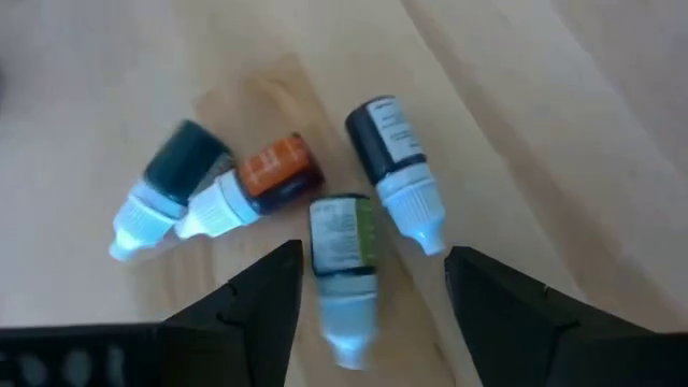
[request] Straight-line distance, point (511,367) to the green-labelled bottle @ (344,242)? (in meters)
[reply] 0.053 m.
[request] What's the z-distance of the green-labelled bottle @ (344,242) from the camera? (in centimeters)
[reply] 10.5 cm.
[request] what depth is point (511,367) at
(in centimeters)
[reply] 7.4 cm.
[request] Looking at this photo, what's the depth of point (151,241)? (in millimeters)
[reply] 117 mm.
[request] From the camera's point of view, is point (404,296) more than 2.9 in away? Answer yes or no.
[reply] Yes.
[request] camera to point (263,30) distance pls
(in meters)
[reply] 0.148 m.
